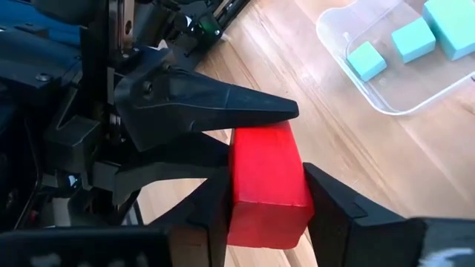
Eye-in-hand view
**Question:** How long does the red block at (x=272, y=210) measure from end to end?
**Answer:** about 5cm

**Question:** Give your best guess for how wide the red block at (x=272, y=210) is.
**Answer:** about 3cm

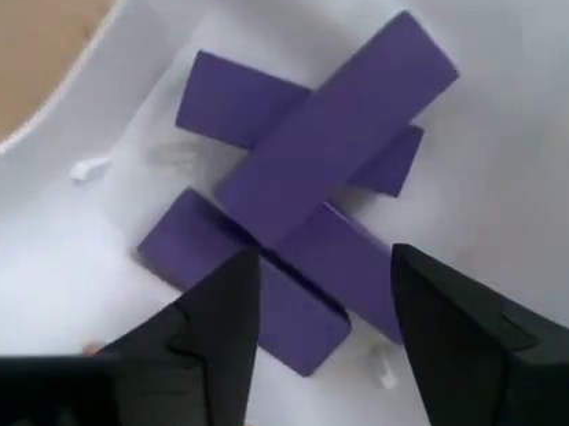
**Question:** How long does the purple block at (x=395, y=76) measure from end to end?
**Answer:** about 8cm

